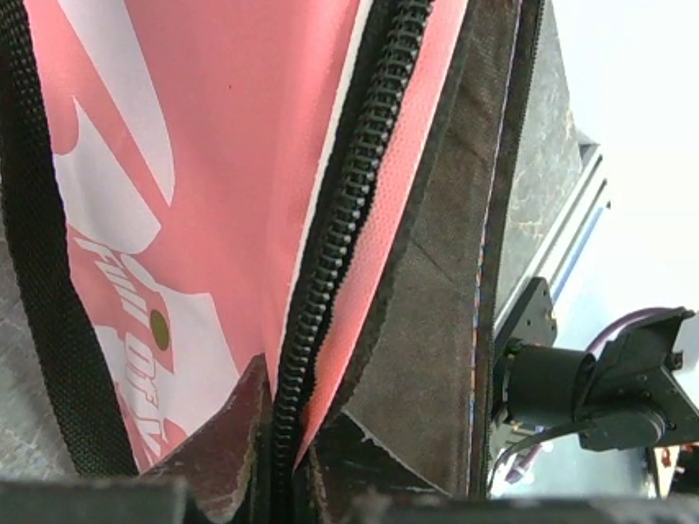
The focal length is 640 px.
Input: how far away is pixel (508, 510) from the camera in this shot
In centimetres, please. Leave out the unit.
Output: 3.4
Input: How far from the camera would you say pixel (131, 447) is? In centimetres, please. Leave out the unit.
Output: 22.2
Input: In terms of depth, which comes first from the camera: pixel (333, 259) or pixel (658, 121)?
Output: pixel (333, 259)
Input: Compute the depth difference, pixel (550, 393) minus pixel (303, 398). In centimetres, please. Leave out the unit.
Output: 37.6
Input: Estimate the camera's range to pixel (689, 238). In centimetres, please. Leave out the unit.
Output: 74.7
